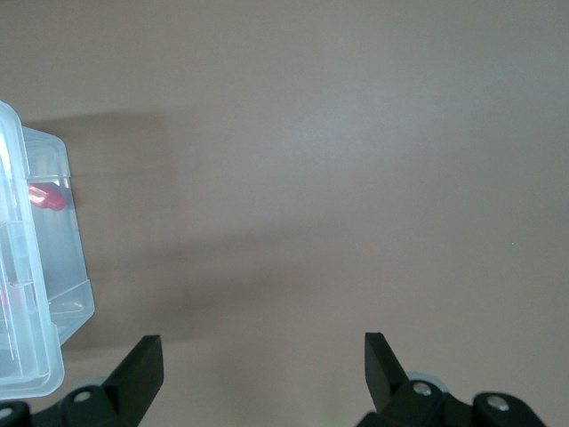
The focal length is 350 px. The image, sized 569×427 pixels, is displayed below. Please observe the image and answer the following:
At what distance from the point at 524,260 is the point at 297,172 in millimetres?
440

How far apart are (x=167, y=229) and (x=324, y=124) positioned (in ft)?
1.098

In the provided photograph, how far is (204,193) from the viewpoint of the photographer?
61.1 cm

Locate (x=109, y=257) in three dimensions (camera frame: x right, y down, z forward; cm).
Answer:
(-32.6, 7.8, 62.9)

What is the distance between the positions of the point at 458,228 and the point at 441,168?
0.111 meters

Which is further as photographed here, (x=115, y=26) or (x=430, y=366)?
(x=430, y=366)

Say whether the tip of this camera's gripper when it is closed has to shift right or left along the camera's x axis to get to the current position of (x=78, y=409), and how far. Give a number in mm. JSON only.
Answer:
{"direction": "left", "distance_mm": 49}

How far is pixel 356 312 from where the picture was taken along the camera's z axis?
24.88 inches

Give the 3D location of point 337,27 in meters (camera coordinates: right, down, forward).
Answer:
(0.085, -0.315, 0.573)

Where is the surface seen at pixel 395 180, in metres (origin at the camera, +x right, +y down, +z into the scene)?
(0.190, -0.061, 0.602)

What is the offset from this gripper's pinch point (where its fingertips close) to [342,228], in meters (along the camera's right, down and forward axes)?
(0.110, -0.036, 0.450)

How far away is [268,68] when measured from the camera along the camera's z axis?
1.915 ft

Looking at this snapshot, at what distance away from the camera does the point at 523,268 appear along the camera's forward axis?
616 mm

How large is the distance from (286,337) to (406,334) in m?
0.223

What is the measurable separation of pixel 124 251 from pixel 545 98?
78.5 centimetres

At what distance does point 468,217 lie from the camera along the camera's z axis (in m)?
0.607

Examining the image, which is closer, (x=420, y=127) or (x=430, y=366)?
(x=420, y=127)

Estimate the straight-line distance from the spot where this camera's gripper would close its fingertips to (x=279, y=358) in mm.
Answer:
526

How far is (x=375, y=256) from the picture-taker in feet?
2.030

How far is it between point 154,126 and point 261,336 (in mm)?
426

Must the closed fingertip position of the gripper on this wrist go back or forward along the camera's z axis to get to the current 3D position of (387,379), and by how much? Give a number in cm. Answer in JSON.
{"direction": "back", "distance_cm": 4.8}

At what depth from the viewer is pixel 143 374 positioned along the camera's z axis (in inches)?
5.28

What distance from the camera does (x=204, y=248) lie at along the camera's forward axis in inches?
24.54

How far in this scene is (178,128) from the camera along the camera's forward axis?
599 millimetres
